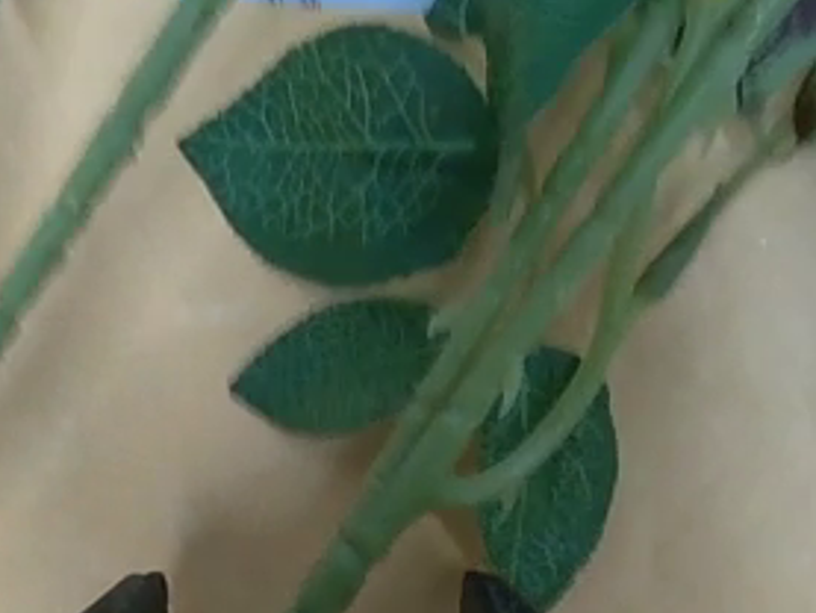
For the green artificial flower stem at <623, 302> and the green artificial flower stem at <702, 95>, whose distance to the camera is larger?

The green artificial flower stem at <623, 302>.

